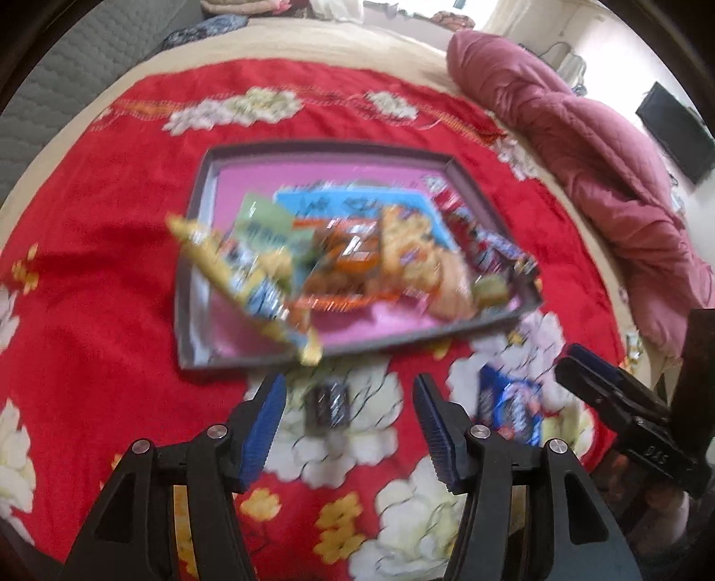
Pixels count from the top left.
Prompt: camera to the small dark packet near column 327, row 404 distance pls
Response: roughly 15.9 cm

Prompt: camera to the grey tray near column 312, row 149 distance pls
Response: roughly 26.6 cm

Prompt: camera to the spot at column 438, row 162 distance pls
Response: roughly 31.6 cm

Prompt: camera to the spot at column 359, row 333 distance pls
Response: roughly 20.0 cm

